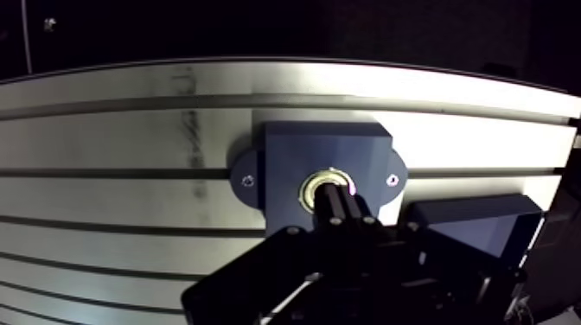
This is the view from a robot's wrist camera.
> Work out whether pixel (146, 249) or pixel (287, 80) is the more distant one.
Pixel (146, 249)
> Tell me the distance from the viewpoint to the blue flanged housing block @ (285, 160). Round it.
Roughly 8 in
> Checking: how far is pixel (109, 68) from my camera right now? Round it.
Roughly 7 in
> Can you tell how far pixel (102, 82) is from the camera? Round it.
Roughly 7 in
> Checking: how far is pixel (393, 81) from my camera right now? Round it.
Roughly 8 in
